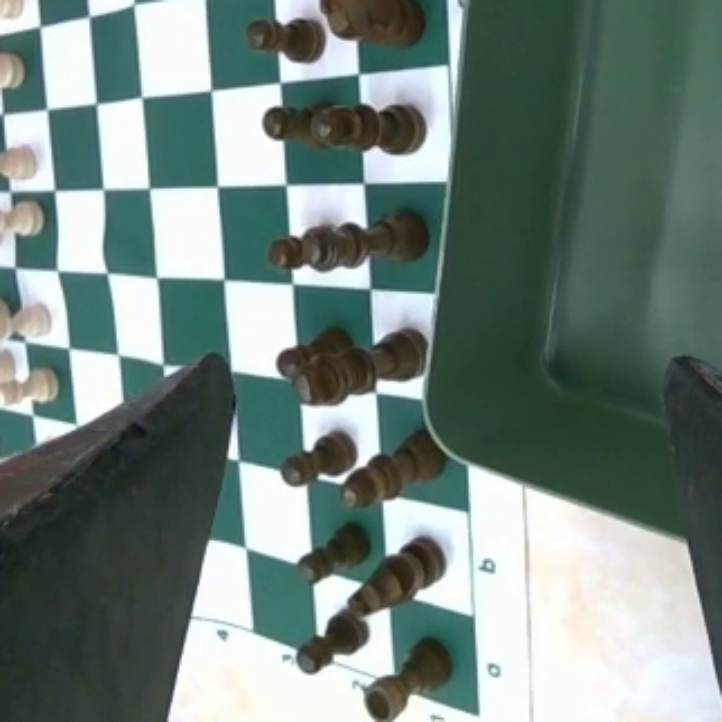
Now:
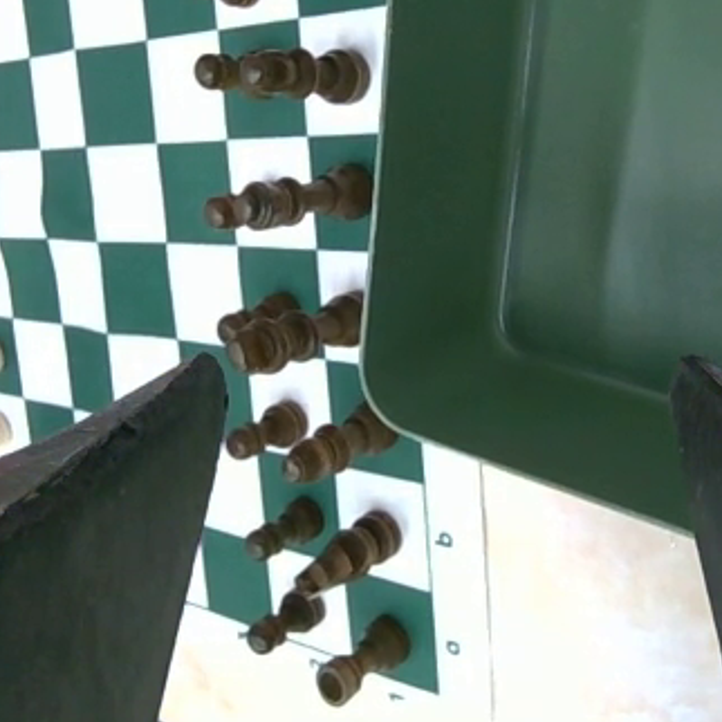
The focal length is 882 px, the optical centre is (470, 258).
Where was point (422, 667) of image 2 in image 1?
[463, 688]
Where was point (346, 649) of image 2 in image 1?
[390, 670]
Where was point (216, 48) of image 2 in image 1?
[279, 100]
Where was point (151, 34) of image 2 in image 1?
[216, 85]
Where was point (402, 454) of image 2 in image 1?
[449, 483]
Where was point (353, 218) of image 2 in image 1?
[408, 260]
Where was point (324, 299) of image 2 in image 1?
[376, 336]
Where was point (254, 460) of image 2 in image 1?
[305, 487]
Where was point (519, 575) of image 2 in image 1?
[559, 599]
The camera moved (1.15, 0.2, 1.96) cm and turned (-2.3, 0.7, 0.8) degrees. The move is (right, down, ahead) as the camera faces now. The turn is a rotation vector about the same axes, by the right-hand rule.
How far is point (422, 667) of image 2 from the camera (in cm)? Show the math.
In image 1: (463, 688)
Lens distortion: small
Corrected for the turn = (463, 688) rotated by (2.3, -0.7, -0.8) degrees = (458, 645)
Parallax in x = 458 - 422 = 36 px
Pixels from centre = 458 - 470 = -12 px
Depth = (focal length × move right - pixels from centre × move ahead) / parallax = (882 × 1.15 - (-12) × 1.96) / 36 = (1014.3 - (-23.52)) / 36 = 1037.82 / 36 = 28.8 cm
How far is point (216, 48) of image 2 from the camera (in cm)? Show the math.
In image 1: (279, 100)
Lens distortion: small
Corrected for the turn = (279, 100) rotated by (2.3, -0.7, -0.8) degrees = (264, 65)
Parallax in x = 264 - 216 = 48 px
Pixels from centre = 264 - 470 = -206 px
Depth = (focal length × move right - pixels from centre × move ahead) / parallax = (882 × 1.15 - (-206) × 1.96) / 48 = (1014.3 - (-403.76)) / 48 = 1418.06 / 48 = 29.5 cm
